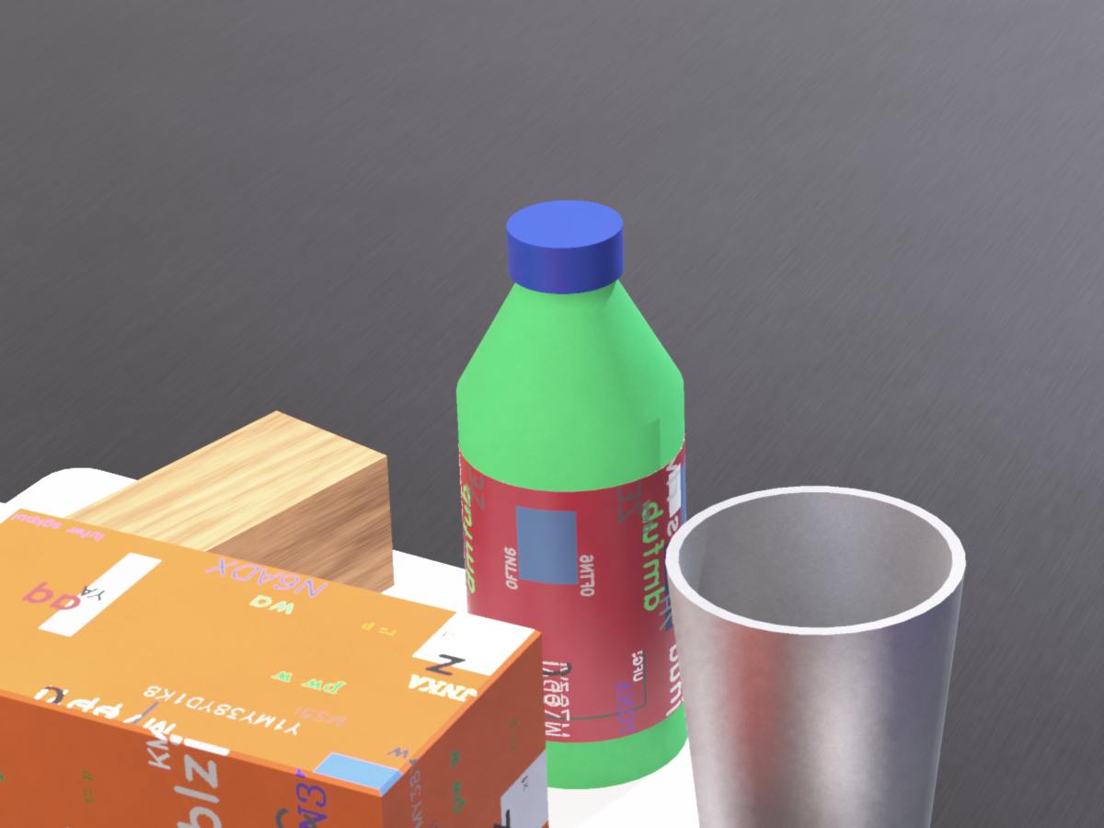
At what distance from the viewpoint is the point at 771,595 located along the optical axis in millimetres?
848

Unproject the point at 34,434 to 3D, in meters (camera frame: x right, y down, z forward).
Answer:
(-0.170, 0.007, 1.128)

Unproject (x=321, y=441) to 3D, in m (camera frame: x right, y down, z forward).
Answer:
(-0.069, 0.008, 1.020)

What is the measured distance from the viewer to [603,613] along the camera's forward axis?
0.905 metres

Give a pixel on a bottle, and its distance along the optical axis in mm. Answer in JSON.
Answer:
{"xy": [579, 493], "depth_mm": 887}

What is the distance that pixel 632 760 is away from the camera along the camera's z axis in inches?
36.57

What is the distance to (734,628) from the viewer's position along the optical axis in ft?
2.580

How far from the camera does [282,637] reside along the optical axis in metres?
0.630

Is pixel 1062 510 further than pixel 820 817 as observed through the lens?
Yes

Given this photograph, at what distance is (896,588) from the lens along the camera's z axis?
839mm

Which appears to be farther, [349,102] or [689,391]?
[349,102]

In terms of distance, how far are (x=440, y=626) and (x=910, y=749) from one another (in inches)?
8.20

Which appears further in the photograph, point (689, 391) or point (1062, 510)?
point (689, 391)

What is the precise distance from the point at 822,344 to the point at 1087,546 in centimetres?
16.0

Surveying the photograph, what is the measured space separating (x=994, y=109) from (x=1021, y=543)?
346mm

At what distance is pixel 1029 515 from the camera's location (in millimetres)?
1058

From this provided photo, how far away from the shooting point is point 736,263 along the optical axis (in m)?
1.229

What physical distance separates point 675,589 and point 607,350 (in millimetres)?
101
